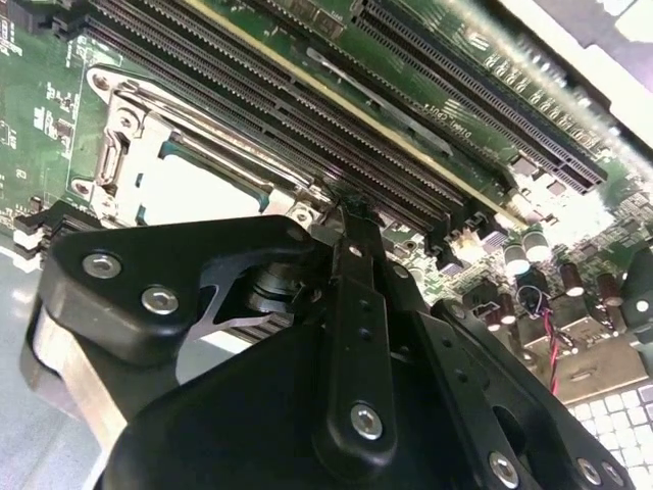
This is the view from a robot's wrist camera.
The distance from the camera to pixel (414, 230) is 15.3 centimeters.
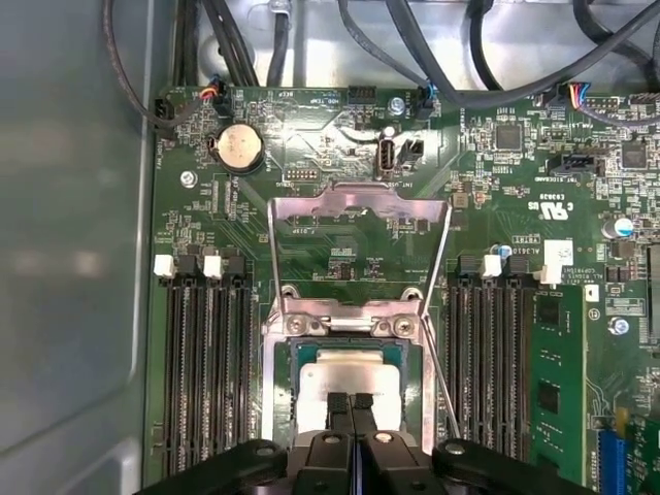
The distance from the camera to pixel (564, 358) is 15.5 centimeters.
